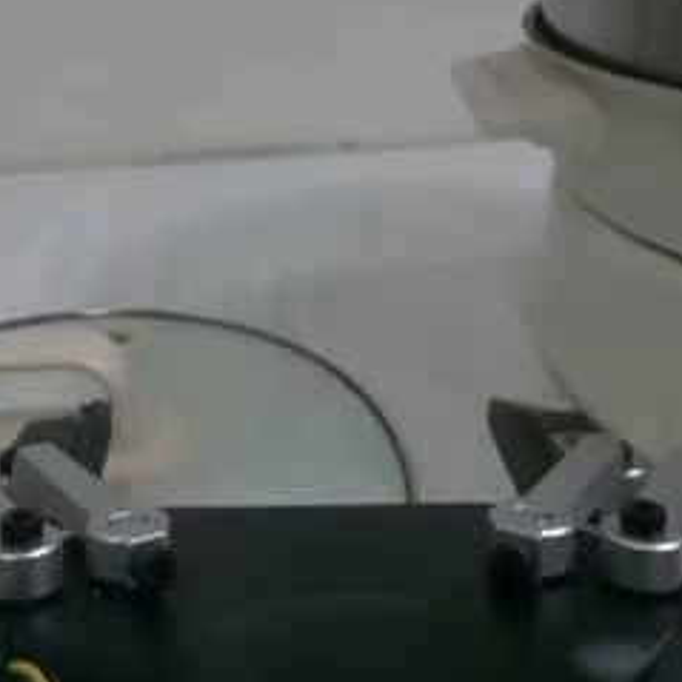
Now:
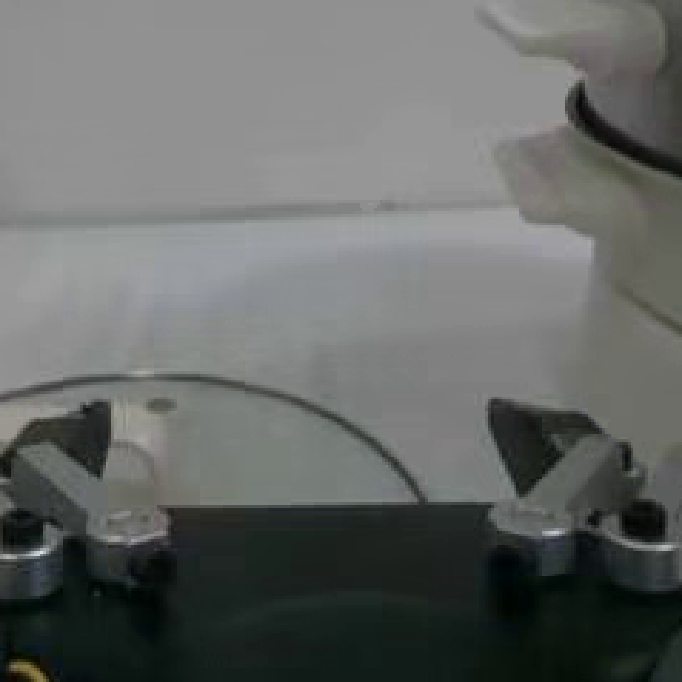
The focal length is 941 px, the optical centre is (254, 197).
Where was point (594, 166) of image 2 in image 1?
[553, 78]
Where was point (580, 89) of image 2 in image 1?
[538, 6]
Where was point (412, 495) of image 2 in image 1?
[372, 418]
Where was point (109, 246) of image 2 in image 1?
[65, 190]
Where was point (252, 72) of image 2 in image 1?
[208, 11]
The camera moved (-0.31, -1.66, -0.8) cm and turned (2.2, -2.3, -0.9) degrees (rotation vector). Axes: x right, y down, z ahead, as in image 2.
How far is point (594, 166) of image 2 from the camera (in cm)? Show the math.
Same point in image 1: (553, 78)
Lens distortion: small
Without the rotation = (553, 78) rotated by (-2.2, 2.3, 0.9) degrees = (595, 118)
Disparity in y = 118 - 166 = -48 px
Pixels from centre = 118 - 197 = -79 px
Depth = (focal length · move down - pixels from centre · move ahead) / disparity = (941 · (-1.66) - (-79) · (-0.8)) / (-48) = (-1562.06 - 63.2) / (-48) = -1625.26 / (-48) = 33.9 cm
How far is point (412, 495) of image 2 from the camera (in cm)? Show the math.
Same point in image 1: (372, 418)
Lens distortion: small
Without the rotation = (372, 418) rotated by (-2.2, 2.3, 0.9) degrees = (408, 460)
Disparity in y = 460 - 495 = -35 px
Pixels from centre = 460 - 197 = 263 px
Depth = (focal length · move down - pixels from centre · move ahead) / disparity = (941 · (-1.66) - 263 · (-0.8)) / (-35) = (-1562.06 - (-210.4)) / (-35) = -1351.66 / (-35) = 38.6 cm
